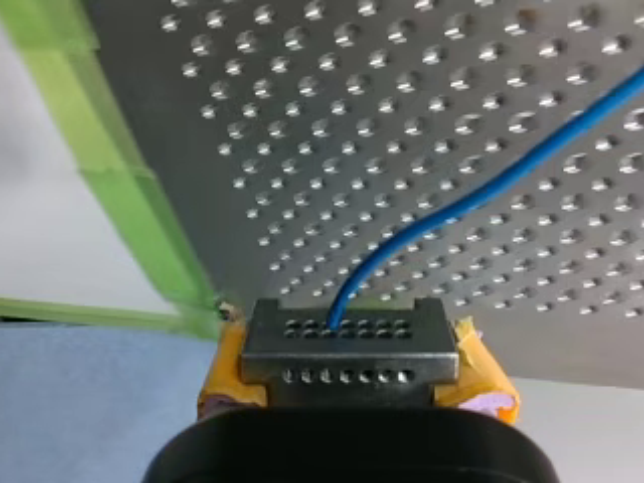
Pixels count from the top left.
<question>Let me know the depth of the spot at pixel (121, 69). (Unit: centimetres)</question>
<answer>27.0 cm</answer>
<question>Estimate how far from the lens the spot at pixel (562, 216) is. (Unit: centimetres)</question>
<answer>26.3 cm</answer>
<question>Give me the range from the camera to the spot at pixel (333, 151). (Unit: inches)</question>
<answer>10.7 in</answer>
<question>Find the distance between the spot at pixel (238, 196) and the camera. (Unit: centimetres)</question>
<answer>31.0 cm</answer>
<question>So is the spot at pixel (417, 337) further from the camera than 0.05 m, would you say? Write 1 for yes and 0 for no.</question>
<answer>1</answer>
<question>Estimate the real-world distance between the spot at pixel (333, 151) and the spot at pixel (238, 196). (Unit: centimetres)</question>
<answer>6.3 cm</answer>
